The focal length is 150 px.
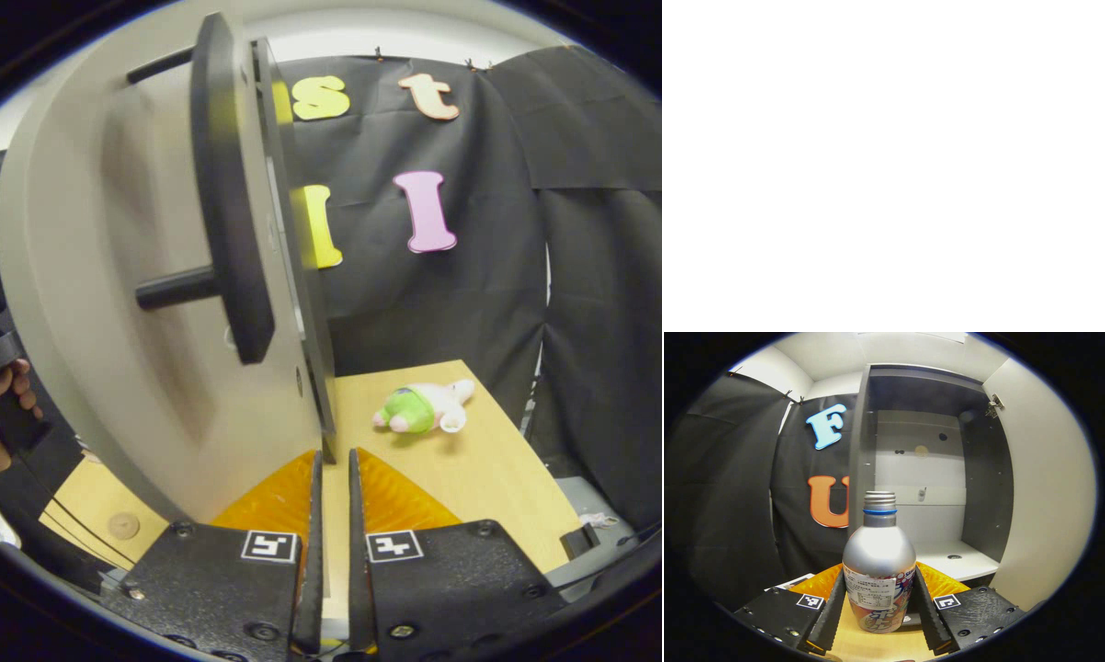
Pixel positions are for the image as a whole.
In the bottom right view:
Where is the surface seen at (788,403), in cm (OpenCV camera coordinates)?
(-68.0, -75.7, 66.1)

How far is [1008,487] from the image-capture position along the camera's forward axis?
267 millimetres

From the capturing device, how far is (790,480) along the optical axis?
0.702 meters

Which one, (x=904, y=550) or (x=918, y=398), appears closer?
(x=904, y=550)

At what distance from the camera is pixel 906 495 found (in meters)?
0.517

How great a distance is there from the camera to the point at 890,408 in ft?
1.670

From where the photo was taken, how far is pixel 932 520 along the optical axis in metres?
0.514

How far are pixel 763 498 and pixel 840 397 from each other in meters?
0.897

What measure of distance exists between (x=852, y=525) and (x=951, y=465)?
0.463 m

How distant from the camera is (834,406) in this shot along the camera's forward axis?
75.9cm

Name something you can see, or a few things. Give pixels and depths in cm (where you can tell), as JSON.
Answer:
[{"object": "wooden table", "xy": [876, 646]}, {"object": "silver bottle", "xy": [878, 560], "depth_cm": 8.9}, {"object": "open cabinet", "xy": [922, 515], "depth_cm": 51.5}, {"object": "open door", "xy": [1046, 506]}]

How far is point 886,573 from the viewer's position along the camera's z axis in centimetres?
8.5

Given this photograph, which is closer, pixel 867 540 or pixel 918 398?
pixel 867 540

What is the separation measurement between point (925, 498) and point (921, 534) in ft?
0.490

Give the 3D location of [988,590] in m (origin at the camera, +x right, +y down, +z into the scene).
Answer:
(0.071, 0.072, 0.060)

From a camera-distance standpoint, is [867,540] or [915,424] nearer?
[867,540]

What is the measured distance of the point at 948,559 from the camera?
35.0 cm

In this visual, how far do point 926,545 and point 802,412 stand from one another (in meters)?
1.162
